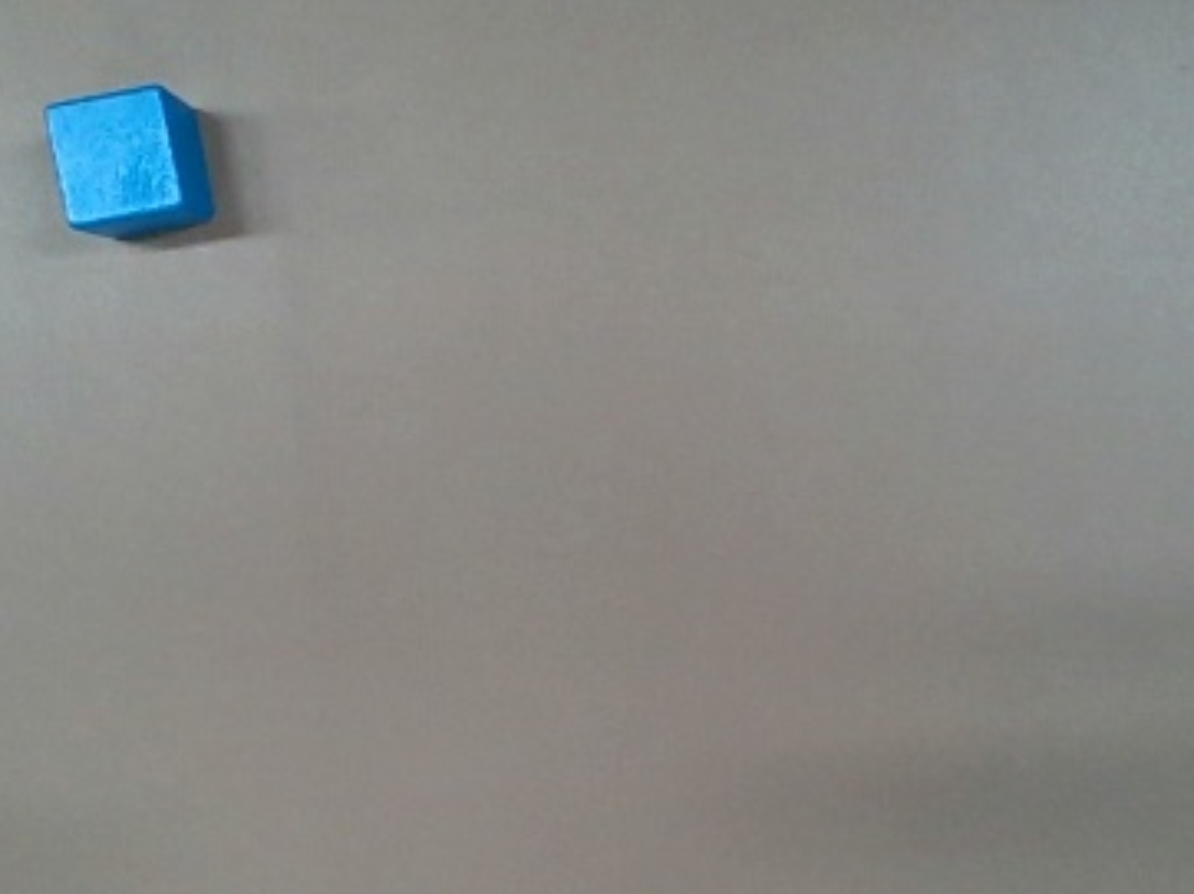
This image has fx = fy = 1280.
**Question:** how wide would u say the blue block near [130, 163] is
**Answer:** 6.4 cm

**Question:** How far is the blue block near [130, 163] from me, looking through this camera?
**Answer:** 50.6 cm

